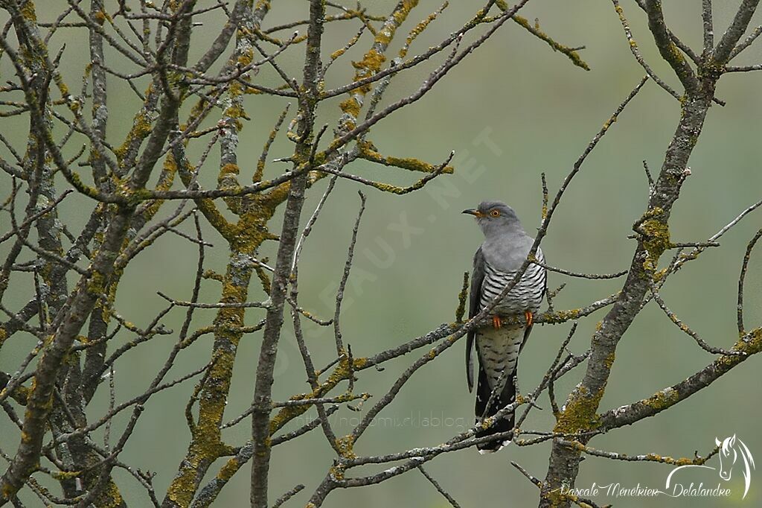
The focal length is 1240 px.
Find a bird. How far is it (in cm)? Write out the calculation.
Pixel: (513, 304)
Edge pixels: (492, 450), (506, 205)
Apparent size = sqrt((506 - 492)**2 + (450 - 205)**2) = 245 px
Physical size ~ 30.0 cm
Distance = focal length * physical size / apparent size = 1240 * 30.0 / 245 = 151.8 cm
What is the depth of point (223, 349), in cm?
108.3
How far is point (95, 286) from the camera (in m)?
0.854
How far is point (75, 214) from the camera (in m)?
1.602
